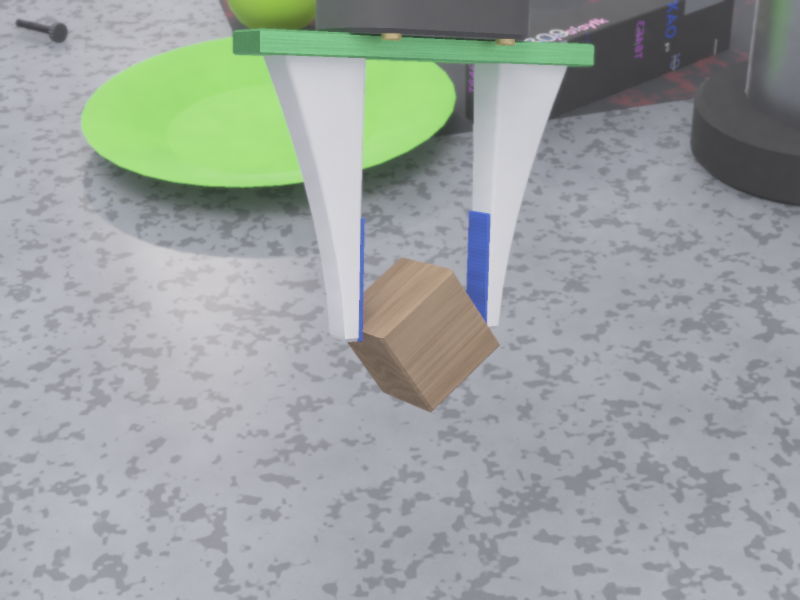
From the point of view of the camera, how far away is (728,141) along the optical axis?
0.679 metres

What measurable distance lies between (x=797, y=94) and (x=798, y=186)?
0.159ft

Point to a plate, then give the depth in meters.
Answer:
(240, 116), 0.782 meters

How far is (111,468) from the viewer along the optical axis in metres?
0.513

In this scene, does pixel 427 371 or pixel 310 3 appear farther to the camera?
pixel 310 3

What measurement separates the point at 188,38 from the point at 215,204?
25.3 cm

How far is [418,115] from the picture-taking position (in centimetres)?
75.1

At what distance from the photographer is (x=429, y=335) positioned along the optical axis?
1.093 feet

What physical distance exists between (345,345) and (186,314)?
0.082 m

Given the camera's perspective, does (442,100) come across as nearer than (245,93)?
Yes

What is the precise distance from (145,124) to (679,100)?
1.067 feet

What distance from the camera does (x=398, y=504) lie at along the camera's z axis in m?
0.490

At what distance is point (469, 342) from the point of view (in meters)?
0.340

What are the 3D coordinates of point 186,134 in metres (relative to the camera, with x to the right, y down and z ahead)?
(-0.127, -0.098, 0.763)

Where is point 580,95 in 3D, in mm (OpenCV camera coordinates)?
(110, -124, 781)

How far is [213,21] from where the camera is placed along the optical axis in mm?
935

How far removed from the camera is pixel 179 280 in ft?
2.076

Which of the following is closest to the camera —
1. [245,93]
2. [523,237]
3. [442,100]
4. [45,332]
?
[45,332]
